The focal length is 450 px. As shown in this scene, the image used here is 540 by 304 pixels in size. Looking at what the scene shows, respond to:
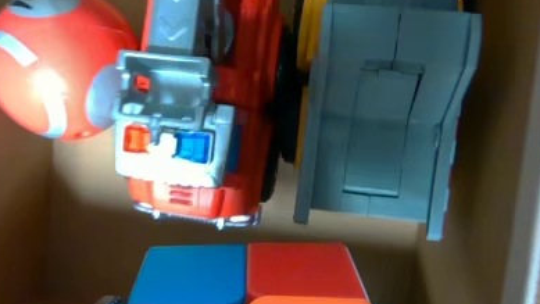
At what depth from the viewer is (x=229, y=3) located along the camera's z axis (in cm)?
15.5

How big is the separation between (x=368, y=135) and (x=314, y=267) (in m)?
0.06

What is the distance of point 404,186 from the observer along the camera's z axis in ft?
0.46

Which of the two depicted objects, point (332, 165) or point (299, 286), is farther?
point (332, 165)

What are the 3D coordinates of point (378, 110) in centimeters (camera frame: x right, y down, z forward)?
(3.3, -1.2, 13.9)

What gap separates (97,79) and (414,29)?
106mm

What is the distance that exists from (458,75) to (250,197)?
77 mm

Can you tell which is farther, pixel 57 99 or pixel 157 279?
pixel 57 99

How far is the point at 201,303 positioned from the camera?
0.08 meters

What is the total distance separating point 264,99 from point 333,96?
0.097 ft

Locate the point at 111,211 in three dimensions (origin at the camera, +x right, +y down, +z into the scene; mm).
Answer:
(-78, 30, 217)

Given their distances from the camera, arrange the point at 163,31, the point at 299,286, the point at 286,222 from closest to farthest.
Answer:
the point at 299,286 → the point at 163,31 → the point at 286,222

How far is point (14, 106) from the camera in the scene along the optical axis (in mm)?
157

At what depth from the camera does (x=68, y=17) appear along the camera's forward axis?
15.5 cm

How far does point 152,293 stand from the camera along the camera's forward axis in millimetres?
86

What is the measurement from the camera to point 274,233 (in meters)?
0.21

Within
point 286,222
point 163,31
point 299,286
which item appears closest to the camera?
point 299,286

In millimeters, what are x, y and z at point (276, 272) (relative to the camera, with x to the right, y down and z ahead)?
(1, 25, 91)

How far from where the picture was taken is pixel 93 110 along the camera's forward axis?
160mm

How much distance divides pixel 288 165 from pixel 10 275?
5.32 inches

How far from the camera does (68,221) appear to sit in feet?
0.72

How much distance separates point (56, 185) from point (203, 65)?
136 millimetres

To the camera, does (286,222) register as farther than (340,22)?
Yes
